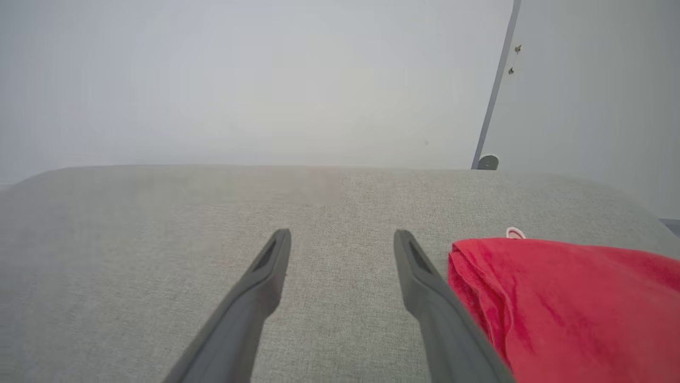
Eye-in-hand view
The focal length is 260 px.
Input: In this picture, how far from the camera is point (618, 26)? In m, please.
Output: 0.398 metres
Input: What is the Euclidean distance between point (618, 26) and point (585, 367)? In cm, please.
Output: 54.9 centimetres
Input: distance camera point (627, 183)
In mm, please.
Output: 560 millimetres
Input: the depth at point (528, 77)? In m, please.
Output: 0.469 metres
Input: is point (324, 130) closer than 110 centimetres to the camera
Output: Yep
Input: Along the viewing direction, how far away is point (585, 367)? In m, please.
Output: 0.138 metres
